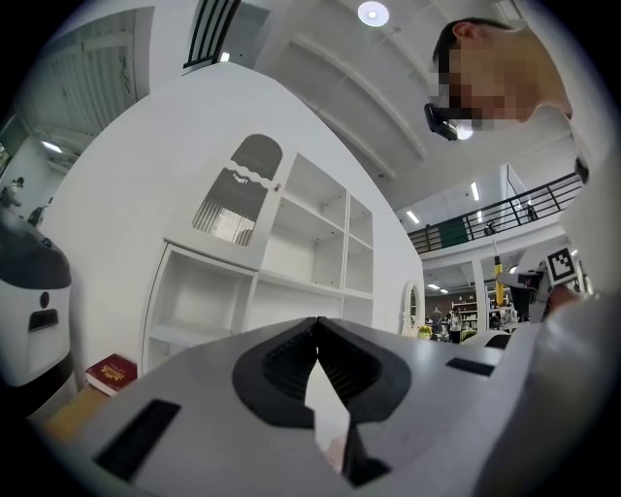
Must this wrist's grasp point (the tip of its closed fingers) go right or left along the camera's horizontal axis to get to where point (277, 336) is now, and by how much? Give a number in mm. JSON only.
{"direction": "left", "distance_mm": 30}

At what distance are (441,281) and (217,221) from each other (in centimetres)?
682.4

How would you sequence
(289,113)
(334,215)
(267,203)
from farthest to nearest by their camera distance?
(289,113)
(334,215)
(267,203)

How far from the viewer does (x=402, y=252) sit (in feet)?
5.751

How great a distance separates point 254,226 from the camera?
46.3 centimetres

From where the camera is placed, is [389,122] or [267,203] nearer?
[267,203]

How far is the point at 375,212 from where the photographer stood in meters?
1.557

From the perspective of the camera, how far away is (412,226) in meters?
5.332

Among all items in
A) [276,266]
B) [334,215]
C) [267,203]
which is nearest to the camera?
[267,203]

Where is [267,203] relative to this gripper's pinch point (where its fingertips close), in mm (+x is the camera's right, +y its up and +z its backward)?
(-178, 211, -399)

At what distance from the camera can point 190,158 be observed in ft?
1.853

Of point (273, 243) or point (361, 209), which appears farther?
point (361, 209)

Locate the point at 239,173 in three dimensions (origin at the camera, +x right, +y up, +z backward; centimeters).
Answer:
(-27.0, 26.5, -46.4)

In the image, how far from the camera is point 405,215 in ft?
16.984

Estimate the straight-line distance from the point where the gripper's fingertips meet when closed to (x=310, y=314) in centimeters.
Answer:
79.7

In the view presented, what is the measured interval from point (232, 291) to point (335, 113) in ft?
16.537

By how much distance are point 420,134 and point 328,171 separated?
4.764 metres

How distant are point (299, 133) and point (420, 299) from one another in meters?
2.516

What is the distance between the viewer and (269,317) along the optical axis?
68.3 cm

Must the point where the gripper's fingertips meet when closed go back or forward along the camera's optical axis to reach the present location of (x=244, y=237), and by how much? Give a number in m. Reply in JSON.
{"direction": "forward", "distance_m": 0.324}

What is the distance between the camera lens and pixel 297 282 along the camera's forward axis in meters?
0.539

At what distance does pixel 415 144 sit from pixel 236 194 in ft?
18.669

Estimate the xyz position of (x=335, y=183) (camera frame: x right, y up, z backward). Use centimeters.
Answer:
(13.2, 38.7, -85.9)

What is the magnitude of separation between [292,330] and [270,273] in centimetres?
41.1

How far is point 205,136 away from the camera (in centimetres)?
65.4

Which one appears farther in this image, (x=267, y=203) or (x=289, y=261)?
(x=289, y=261)

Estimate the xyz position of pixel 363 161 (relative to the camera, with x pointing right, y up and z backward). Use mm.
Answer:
(1683, 2892, -4438)
